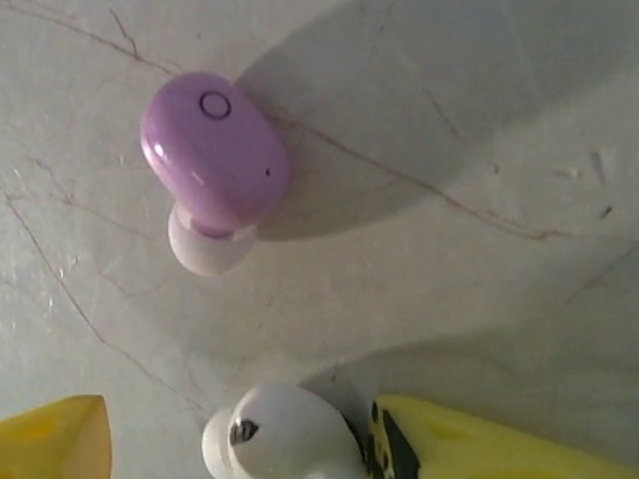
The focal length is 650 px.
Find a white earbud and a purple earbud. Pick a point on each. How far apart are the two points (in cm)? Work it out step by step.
White earbud: pixel (281, 438), depth ≈ 8.4 cm
Purple earbud: pixel (212, 149), depth ≈ 7.9 cm
Difference across the image ≈ 3.8 cm
Depth difference = 8.4 - 7.9 = 0.5 cm
Total distance = sqrt(difference across the image^2 + depth difference^2) = sqrt(3.8^2 + 0.5^2) = 3.8 cm
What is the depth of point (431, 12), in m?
0.076
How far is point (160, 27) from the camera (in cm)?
9.3
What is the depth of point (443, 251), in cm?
8.2
